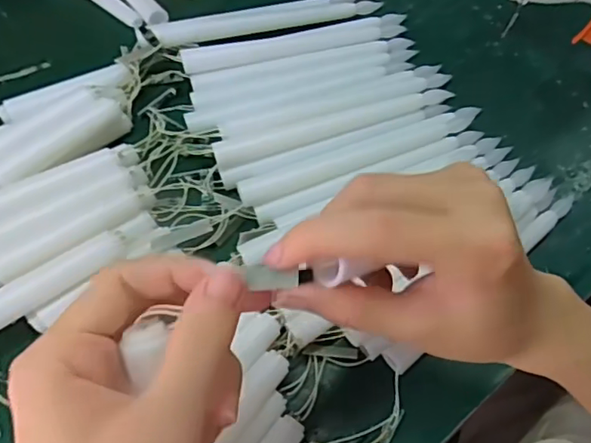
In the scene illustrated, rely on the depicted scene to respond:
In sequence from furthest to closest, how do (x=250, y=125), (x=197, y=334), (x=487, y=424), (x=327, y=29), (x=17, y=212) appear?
(x=487, y=424) → (x=327, y=29) → (x=250, y=125) → (x=17, y=212) → (x=197, y=334)

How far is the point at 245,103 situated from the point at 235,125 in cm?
2.3

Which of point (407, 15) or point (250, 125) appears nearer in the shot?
point (250, 125)

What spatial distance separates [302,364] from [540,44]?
30.9cm

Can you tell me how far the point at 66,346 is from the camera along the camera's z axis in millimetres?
194

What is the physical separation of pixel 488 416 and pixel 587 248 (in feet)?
0.954

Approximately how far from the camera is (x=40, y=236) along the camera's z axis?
0.353m

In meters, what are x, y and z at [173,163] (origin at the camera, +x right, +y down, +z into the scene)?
(-0.080, -0.039, 0.395)

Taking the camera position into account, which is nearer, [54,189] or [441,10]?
[54,189]

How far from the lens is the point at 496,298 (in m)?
0.182

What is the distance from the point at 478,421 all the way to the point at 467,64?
1.228 feet

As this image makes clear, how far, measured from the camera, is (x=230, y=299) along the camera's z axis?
18.8cm

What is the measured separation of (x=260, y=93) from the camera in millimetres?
415

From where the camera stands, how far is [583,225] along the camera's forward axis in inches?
13.57

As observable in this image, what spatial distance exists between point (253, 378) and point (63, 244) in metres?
0.139

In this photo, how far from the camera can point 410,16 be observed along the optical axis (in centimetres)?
44.6

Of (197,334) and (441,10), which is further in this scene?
(441,10)

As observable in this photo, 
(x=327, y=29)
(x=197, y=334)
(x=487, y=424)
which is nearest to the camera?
(x=197, y=334)

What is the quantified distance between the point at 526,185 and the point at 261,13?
0.824 ft

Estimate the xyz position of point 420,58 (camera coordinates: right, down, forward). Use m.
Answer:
(0.099, -0.128, 0.422)

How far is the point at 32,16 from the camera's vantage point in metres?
0.485

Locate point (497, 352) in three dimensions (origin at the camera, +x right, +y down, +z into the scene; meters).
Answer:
(0.079, 0.051, 0.206)

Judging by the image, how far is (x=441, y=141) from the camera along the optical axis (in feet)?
1.234
